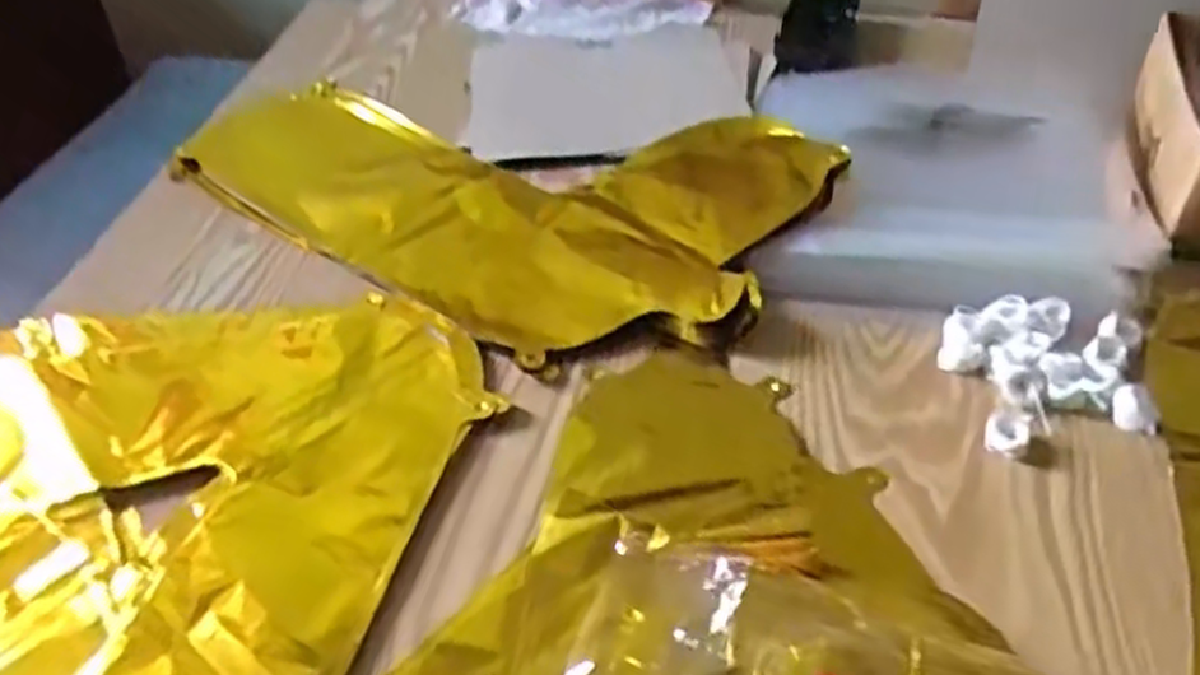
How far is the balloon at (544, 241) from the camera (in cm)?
64.8
